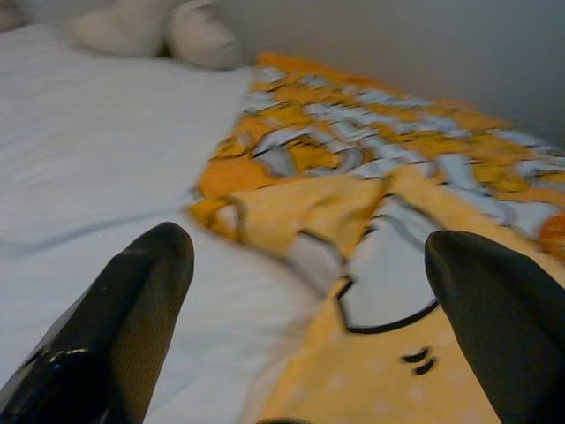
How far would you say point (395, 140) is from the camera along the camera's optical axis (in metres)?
0.703

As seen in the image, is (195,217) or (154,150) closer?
(195,217)

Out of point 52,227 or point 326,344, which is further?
point 52,227

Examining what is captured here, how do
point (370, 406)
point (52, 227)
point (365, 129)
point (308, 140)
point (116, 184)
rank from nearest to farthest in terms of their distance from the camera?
point (370, 406) → point (52, 227) → point (116, 184) → point (308, 140) → point (365, 129)

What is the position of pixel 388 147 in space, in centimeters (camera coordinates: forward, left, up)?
(65.2, -19.4, 11.6)

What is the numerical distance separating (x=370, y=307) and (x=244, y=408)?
0.347ft

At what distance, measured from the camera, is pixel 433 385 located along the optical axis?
0.222m

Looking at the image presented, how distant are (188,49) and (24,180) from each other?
70.0cm

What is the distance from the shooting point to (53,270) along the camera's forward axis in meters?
0.295

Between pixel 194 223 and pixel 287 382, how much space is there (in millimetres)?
207

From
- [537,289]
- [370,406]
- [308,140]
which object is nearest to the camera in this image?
[537,289]

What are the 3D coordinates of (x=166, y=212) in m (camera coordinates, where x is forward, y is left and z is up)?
(0.391, 0.126, -0.002)

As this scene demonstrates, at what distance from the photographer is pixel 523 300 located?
6.6cm

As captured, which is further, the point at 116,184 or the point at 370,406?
the point at 116,184

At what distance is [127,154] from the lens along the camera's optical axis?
0.501 m

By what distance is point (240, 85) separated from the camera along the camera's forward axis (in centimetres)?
91.0

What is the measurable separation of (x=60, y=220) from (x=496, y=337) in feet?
1.245

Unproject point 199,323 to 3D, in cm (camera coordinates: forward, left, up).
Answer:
(27.2, 6.3, -8.5)

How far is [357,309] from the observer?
25.3cm

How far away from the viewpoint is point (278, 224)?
1.098ft

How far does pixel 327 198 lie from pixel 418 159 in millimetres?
335

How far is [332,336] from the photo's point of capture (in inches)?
9.42
